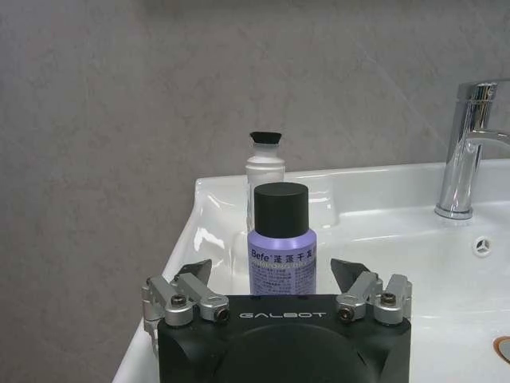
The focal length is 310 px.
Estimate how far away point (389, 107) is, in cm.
50.1
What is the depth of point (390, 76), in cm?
48.9
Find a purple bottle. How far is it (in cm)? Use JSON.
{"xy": [282, 242], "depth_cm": 18.5}
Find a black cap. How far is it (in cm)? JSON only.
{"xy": [280, 201], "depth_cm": 18.1}
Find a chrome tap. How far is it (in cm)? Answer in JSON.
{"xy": [475, 96], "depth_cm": 41.3}
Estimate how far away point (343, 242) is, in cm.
42.1
